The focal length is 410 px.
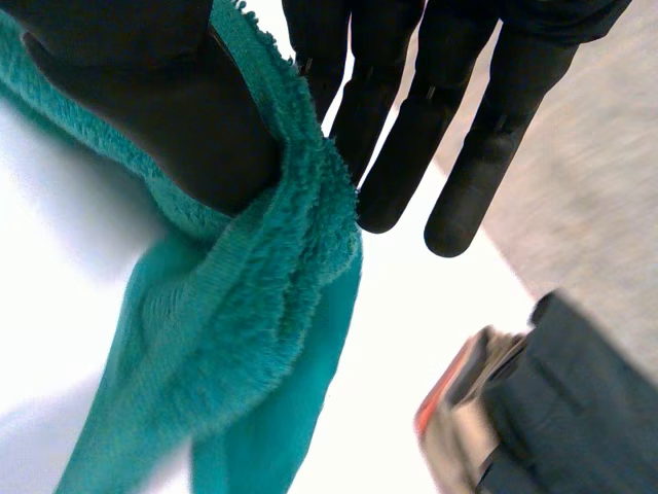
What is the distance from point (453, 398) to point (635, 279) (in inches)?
17.25

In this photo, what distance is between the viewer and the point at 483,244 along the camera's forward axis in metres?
0.686

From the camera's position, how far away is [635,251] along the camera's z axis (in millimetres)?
592

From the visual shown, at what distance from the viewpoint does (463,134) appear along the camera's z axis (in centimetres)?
69.3

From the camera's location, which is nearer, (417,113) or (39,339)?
(417,113)

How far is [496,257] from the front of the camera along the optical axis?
690 millimetres

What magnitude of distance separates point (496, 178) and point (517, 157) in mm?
607

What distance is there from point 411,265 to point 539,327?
19.0cm

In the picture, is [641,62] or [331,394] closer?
[331,394]

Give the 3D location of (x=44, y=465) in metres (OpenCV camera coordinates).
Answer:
(-0.139, 0.110, 0.199)

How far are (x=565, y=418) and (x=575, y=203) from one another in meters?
0.449

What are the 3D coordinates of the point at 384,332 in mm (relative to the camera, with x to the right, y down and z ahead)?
(58, 89, 404)

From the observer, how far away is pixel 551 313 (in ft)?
1.144

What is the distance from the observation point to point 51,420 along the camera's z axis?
0.687 feet

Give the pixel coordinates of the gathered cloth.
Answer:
(257, 308)

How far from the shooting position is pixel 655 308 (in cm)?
59.5

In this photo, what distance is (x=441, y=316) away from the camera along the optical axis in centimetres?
48.4

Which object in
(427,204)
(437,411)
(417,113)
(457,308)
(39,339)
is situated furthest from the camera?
(427,204)
